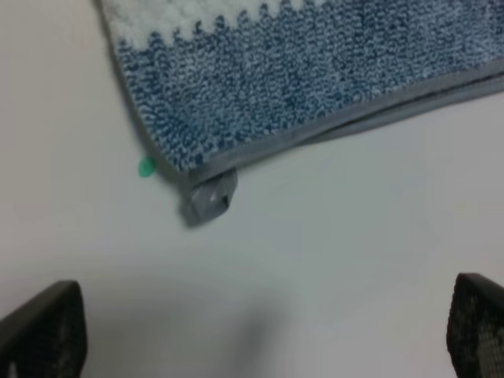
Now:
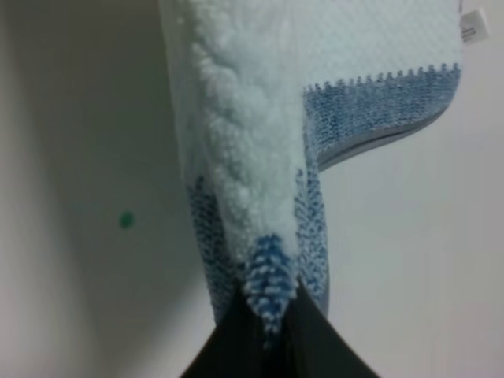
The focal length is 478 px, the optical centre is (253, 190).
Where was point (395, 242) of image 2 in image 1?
[488, 212]
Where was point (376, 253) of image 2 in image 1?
[461, 226]
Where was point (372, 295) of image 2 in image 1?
[452, 277]
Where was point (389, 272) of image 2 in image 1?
[476, 249]
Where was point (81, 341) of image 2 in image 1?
hidden
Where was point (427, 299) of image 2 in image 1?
out of view
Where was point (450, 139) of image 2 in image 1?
out of view
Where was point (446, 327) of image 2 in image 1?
out of view
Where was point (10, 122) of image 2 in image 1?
out of view
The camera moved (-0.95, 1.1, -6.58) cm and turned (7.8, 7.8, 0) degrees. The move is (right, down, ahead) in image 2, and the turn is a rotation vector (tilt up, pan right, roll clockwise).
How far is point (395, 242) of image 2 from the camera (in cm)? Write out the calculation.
In image 1: (488, 212)
Lens distortion: small
Corrected for the turn = (488, 212) rotated by (-7.8, -7.8, 0) degrees = (415, 275)
Shift in y = 275 - 242 = 33 px
Pixels from centre = 275 - 190 = 85 px
Depth = (focal length * move down - pixels from centre * move ahead) / shift = (478 * 1.1 - 85 * (-6.58)) / 33 = (525.8 - (-559.3)) / 33 = 1085.1 / 33 = 32.9 cm
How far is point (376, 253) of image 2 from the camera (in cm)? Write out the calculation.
In image 1: (461, 226)
Lens distortion: small
Corrected for the turn = (461, 226) rotated by (-7.8, -7.8, 0) degrees = (391, 289)
Shift in y = 289 - 253 = 36 px
Pixels from centre = 289 - 190 = 99 px
Depth = (focal length * move down - pixels from centre * move ahead) / shift = (478 * 1.1 - 99 * (-6.58)) / 36 = (525.8 - (-651.42)) / 36 = 1177.22 / 36 = 32.7 cm
